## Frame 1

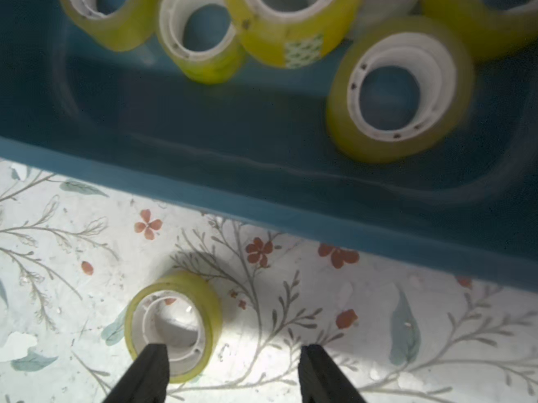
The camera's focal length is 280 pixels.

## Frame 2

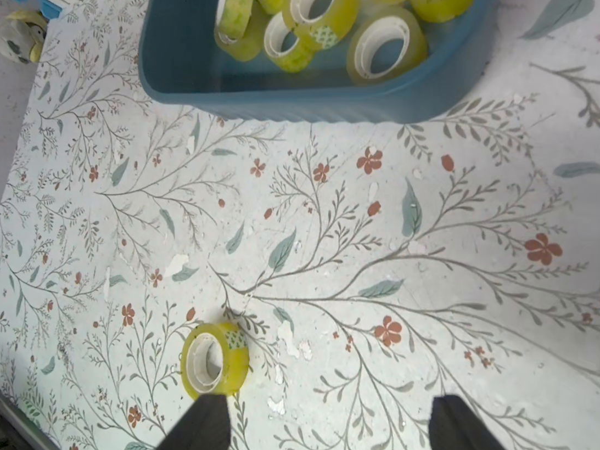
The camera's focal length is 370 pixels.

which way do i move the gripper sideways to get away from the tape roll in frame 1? left
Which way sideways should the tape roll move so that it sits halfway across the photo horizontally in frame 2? right
